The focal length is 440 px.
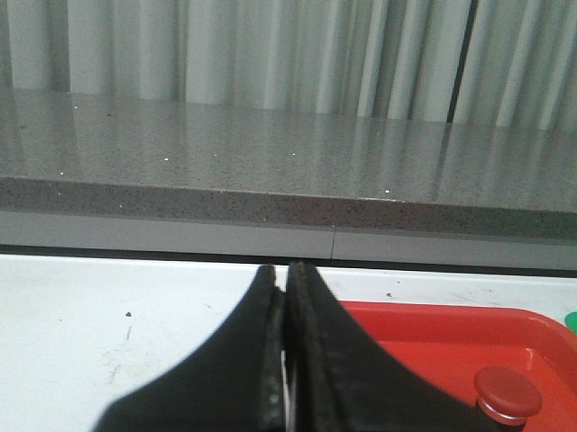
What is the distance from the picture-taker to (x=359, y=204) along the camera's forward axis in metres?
0.532

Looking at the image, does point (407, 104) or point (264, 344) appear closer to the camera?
point (264, 344)

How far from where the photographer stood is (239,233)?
21.47 inches

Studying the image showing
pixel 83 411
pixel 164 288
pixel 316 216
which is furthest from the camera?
pixel 316 216

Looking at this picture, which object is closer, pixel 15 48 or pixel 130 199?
pixel 130 199

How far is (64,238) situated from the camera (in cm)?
53.6

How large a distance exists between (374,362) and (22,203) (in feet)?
1.781

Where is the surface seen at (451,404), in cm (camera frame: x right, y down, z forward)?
(2.2, 2.9, 6.2)

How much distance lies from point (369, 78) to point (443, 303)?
1.972 feet

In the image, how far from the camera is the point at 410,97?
3.368 ft

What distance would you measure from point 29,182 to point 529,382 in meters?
0.512

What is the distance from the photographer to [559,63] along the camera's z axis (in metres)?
0.971

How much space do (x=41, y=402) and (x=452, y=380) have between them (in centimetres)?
32.6

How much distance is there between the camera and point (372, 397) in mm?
63

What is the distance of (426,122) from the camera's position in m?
1.079

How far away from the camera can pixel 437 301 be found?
508mm

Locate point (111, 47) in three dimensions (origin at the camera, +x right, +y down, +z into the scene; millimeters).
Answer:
(-396, -332, 992)

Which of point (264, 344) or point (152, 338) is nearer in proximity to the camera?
point (264, 344)

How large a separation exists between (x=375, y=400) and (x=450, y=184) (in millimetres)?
590

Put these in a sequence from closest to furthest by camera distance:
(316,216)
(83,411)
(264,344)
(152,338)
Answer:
(264,344)
(83,411)
(152,338)
(316,216)

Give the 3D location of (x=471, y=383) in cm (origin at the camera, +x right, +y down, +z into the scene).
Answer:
(15.5, 16.0, 37.8)

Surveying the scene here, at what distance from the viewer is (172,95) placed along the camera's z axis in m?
1.041
